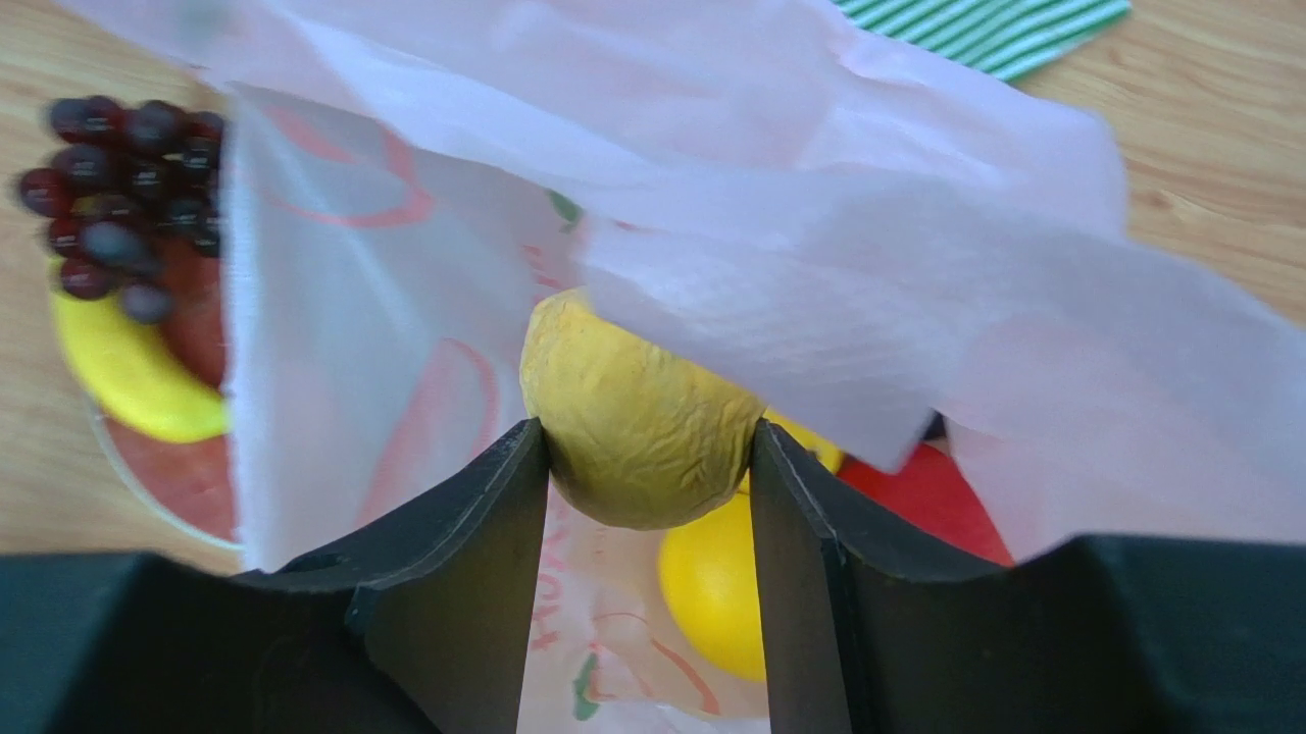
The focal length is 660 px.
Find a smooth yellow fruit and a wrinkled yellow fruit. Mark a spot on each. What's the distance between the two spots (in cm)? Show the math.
Smooth yellow fruit: at (147, 390), depth ≈ 29.6 cm
Wrinkled yellow fruit: at (646, 419), depth ≈ 13.2 cm
Gap across the image ≈ 22.7 cm
Depth gap = 29.6 − 13.2 = 16.4 cm
Total distance = √(gap across the image² + depth gap²) = √(22.7² + 16.4²) = 28.0 cm
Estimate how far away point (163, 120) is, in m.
0.270
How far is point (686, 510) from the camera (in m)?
0.138
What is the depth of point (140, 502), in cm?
33.6
